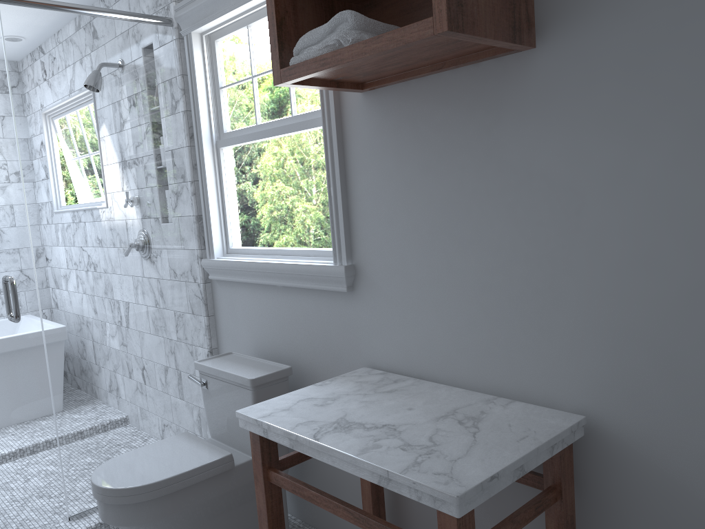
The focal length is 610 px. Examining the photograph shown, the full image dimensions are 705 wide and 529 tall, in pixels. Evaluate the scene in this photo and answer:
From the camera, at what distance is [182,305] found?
544 cm

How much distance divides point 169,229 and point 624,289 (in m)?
4.84

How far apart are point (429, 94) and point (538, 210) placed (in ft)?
1.63

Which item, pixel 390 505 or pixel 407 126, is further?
pixel 390 505

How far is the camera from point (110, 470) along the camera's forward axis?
2193 mm

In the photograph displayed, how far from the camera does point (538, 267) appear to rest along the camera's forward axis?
5.36 feet

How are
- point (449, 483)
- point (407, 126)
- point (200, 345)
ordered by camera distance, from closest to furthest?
point (449, 483), point (407, 126), point (200, 345)

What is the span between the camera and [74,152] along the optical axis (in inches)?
257

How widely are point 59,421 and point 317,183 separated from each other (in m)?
9.59

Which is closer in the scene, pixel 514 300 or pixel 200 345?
pixel 514 300

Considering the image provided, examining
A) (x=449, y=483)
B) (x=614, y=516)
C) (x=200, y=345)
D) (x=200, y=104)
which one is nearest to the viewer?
(x=449, y=483)

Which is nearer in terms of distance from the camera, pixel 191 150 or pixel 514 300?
pixel 514 300

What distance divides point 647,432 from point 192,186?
7.10 ft

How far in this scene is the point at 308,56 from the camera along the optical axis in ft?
5.49

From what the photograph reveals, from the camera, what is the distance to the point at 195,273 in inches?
218

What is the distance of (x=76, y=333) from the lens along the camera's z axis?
593cm

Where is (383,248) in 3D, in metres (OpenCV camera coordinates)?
(0.10, -0.05, 2.05)

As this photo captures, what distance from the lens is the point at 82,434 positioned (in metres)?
5.11

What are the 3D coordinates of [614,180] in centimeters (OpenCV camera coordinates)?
(62, -20, 145)

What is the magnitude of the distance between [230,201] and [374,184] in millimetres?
3716

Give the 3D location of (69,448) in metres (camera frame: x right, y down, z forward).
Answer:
(-2.29, 1.48, 4.93)

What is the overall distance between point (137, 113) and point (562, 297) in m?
5.55

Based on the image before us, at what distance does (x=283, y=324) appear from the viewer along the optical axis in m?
2.54
